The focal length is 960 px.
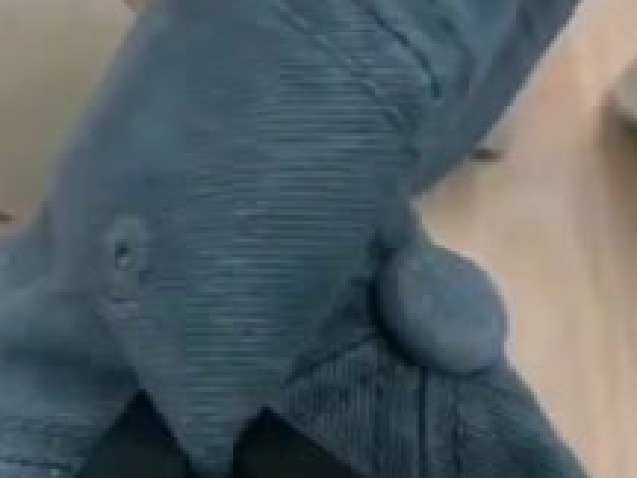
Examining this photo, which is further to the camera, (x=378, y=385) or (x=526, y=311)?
(x=526, y=311)

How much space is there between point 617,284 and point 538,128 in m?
0.056

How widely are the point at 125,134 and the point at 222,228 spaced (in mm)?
15

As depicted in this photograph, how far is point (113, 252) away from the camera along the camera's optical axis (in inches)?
3.62

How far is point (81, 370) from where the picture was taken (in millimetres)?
94

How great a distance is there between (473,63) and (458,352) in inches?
1.17

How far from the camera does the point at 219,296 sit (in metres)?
0.091

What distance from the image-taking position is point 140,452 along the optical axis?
0.276 feet

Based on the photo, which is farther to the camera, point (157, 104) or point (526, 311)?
point (526, 311)

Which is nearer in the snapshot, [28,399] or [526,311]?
[28,399]

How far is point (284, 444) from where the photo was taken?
0.294ft

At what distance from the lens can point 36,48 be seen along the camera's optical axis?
0.851 ft

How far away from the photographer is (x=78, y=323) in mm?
94

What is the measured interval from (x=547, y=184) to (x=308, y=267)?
0.225 metres

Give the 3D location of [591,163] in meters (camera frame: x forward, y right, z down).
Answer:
(0.315, 0.079, -0.022)

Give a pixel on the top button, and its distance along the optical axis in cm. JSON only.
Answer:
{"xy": [440, 305], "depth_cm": 10.6}

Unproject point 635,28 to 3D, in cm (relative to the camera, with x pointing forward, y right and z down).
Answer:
(35.0, 10.1, -7.0)

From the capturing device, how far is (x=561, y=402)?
10.57 inches
